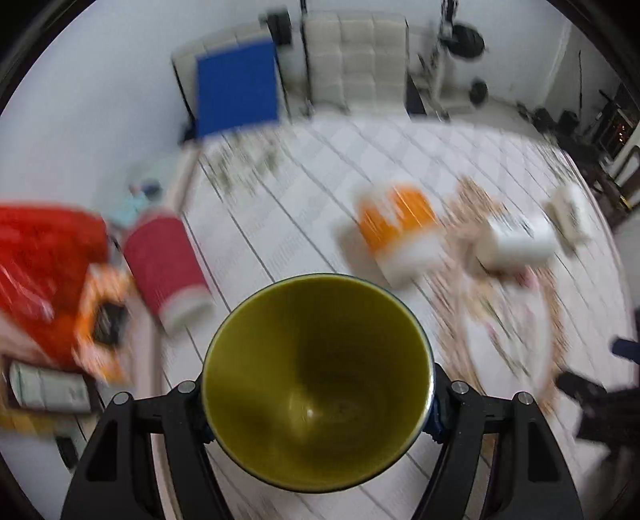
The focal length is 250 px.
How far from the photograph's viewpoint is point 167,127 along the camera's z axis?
0.638 m

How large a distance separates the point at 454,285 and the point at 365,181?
0.559 feet

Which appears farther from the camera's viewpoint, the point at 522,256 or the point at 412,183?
the point at 412,183

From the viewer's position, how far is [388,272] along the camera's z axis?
0.232 m

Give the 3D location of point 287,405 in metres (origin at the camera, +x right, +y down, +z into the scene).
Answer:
(-0.017, 0.069, 0.112)

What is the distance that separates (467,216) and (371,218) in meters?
0.152

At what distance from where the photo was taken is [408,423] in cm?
7.0

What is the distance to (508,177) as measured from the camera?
29.4 centimetres

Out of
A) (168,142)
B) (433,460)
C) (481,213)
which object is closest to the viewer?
(433,460)

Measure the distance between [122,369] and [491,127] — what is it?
7.955 feet

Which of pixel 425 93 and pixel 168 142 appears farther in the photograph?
pixel 425 93

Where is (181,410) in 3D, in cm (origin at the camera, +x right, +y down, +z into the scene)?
(-4.7, 4.6, 6.3)

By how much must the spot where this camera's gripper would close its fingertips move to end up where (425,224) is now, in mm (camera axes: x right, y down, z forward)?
(91, -76, 68)

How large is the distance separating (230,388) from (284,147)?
13.78 inches

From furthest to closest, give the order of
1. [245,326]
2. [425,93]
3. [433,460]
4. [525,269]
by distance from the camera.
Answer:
[425,93], [525,269], [433,460], [245,326]

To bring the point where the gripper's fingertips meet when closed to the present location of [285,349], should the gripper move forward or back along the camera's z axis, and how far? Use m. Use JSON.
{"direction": "back", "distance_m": 0.022}

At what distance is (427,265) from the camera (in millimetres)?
217

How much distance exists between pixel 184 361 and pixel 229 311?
0.081 metres

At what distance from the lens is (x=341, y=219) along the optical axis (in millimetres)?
282

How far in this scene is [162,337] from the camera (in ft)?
0.802

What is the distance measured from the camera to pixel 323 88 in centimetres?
79.0

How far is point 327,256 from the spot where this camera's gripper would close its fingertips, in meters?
0.145

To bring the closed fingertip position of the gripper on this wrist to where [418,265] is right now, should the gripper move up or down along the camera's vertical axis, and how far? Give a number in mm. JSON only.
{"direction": "up", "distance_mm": 41}

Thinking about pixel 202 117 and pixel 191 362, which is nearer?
pixel 191 362

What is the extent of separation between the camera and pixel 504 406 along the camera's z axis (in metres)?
0.062

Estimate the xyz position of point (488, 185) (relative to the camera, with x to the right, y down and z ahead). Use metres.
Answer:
(0.250, -0.130, 0.290)

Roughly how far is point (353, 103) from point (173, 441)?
1115 mm
